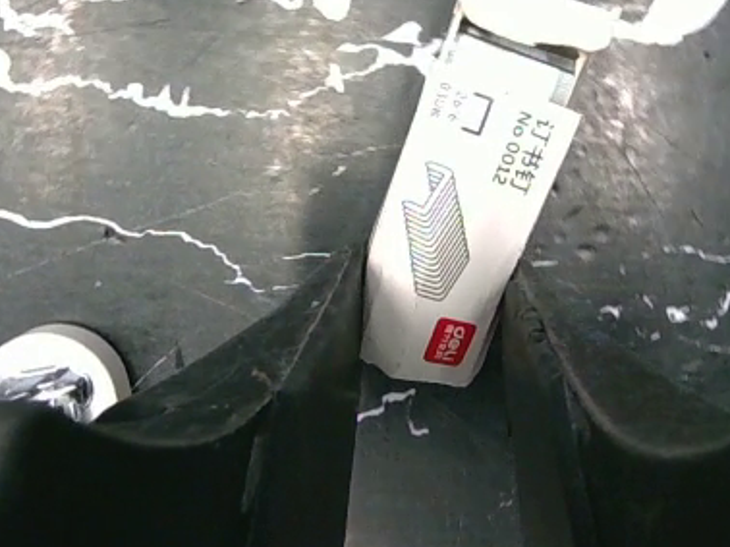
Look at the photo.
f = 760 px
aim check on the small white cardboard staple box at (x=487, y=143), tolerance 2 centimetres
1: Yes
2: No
2

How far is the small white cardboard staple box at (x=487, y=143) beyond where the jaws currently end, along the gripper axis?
0.7 centimetres

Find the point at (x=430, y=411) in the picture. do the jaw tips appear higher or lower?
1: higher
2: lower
1

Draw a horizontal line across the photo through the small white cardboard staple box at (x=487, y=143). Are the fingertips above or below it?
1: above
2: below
2

